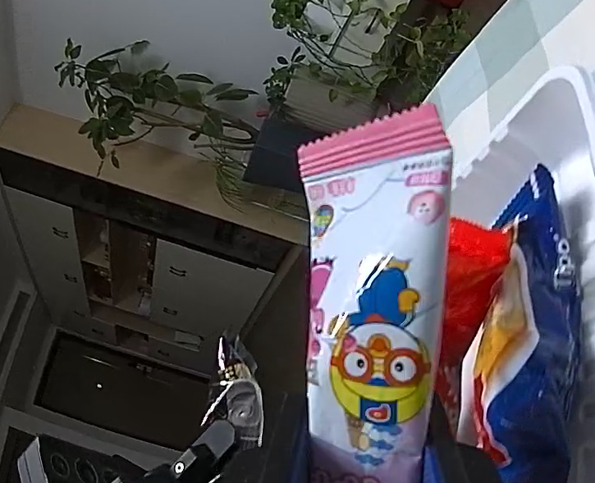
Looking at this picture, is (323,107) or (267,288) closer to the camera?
(323,107)

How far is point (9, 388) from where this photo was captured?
4287mm

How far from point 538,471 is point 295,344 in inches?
105.09

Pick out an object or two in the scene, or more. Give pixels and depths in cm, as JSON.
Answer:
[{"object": "red bag", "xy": [469, 269], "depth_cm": 16.5}, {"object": "blue bag", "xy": [535, 334], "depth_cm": 14.4}]

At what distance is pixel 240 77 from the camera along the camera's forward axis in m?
2.55

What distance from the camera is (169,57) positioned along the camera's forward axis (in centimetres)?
252.0

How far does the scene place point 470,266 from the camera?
165mm

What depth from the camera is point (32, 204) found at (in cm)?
324.5

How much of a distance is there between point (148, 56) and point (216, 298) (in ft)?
6.65

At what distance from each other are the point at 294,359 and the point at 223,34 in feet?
5.69

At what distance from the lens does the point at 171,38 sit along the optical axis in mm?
2423

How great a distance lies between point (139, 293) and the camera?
13.603 ft

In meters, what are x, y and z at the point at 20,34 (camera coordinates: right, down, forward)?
(-1.627, -1.215, 2.445)

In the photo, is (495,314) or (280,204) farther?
(280,204)

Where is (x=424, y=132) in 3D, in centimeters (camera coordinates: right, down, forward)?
(2.5, -2.2, 9.9)

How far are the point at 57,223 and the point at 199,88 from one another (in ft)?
5.37

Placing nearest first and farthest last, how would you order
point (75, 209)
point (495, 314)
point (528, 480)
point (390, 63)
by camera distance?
point (528, 480) < point (495, 314) < point (390, 63) < point (75, 209)

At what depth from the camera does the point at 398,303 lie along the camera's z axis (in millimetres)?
98
